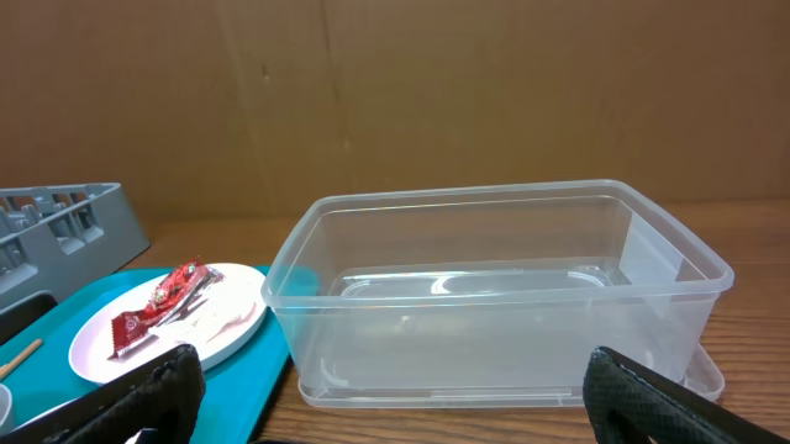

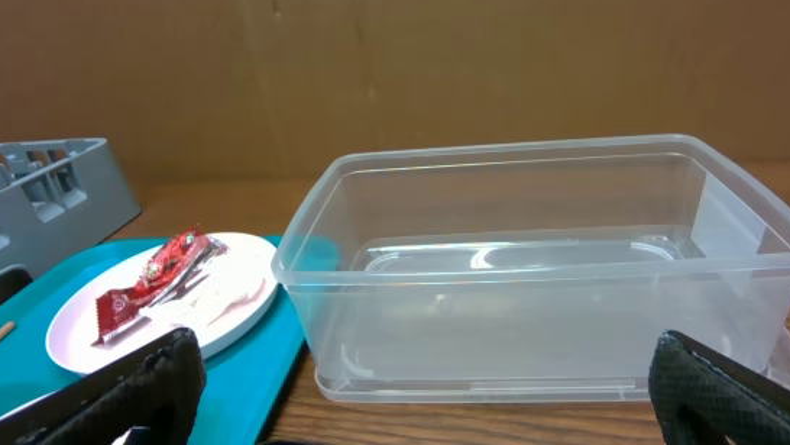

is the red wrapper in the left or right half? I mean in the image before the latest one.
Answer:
left
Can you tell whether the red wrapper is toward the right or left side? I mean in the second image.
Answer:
left
